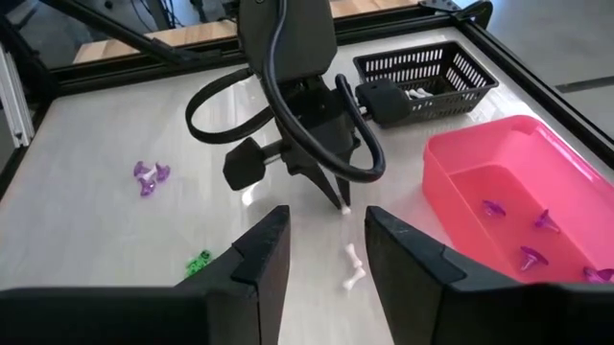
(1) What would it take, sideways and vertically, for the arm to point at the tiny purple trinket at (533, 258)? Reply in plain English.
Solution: To point right at the tiny purple trinket at (533, 258), I need to shift 0.203 m right and 0.123 m down.
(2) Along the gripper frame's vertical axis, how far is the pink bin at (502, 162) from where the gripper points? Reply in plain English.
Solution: For the arm to point straight at the pink bin at (502, 162), its up/down shift in the end effector's frame is 0.061 m down.
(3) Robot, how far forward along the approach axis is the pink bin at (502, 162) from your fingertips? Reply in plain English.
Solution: The along-axis distance from the fingertips to the pink bin works out to 0.240 m.
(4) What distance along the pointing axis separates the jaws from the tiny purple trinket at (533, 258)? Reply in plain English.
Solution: The fingertips would come level with the tiny purple trinket at (533, 258) after a forward move of 0.145 m.
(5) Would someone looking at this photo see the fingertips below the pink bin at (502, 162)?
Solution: Yes.
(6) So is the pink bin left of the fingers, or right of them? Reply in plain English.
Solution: Aligning the TCP with the pink bin requires a shift to the right.
